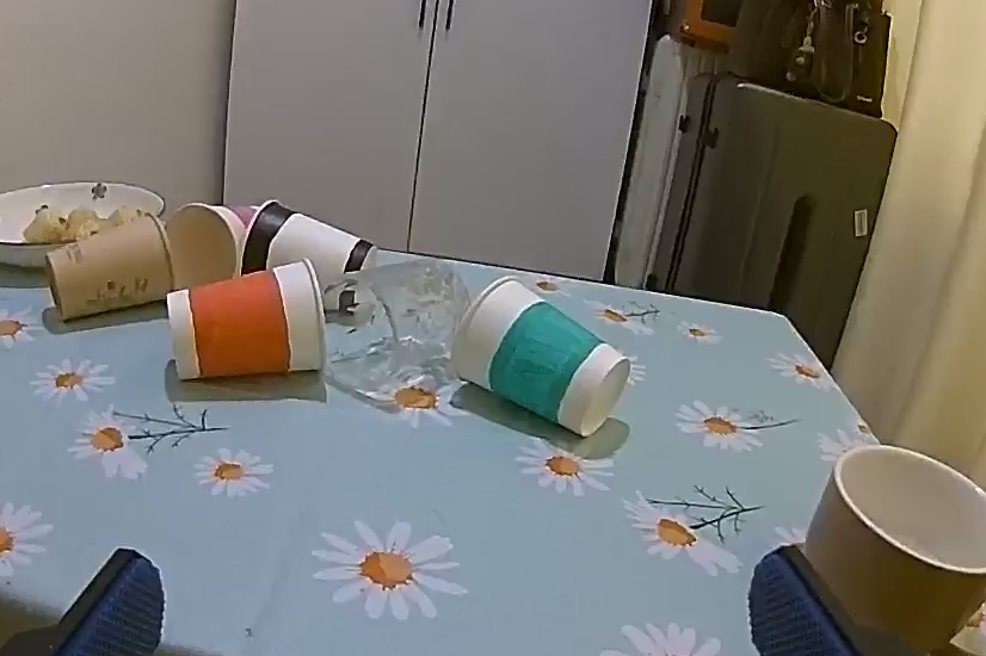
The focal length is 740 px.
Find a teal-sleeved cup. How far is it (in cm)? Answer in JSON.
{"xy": [516, 342], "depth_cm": 42.6}
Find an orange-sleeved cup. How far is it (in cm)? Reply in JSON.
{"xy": [264, 321], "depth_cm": 42.1}
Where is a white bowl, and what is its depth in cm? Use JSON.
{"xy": [5, 218], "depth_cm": 62.4}
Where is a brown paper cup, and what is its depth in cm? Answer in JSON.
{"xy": [104, 272], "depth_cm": 47.6}
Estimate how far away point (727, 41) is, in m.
1.310
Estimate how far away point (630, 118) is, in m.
1.661
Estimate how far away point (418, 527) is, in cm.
34.2
